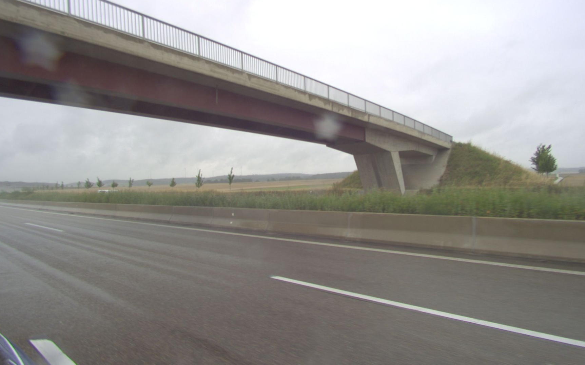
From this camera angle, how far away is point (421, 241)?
29.2 ft

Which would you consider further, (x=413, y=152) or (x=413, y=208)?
(x=413, y=152)

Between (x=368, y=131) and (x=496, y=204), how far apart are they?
816 inches

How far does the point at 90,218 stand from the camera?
21224 millimetres

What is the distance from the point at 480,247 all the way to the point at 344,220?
150 inches

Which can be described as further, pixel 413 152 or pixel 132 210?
pixel 413 152

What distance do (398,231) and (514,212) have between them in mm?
2728

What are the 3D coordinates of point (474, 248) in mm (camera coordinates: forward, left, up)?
(8081, -4310, -1517)

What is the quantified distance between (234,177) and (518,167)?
131ft

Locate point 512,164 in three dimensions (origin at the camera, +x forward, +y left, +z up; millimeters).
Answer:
(37587, -24046, 1932)

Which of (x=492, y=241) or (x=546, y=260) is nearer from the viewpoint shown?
(x=546, y=260)

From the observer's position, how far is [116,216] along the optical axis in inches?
846

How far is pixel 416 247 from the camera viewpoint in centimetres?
893

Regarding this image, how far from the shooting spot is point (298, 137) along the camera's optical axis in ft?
87.5

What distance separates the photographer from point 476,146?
1630 inches

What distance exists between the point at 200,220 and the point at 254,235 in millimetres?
4819

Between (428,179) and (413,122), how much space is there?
7845 mm

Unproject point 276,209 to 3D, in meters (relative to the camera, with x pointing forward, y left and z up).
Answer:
(13.46, 0.63, -1.03)

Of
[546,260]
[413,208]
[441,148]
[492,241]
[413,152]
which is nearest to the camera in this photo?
[546,260]

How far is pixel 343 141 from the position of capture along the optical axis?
2949cm

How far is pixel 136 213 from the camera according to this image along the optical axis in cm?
2019

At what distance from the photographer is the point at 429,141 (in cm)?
3686

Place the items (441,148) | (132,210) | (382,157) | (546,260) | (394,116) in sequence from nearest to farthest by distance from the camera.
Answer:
(546,260) → (132,210) → (394,116) → (382,157) → (441,148)
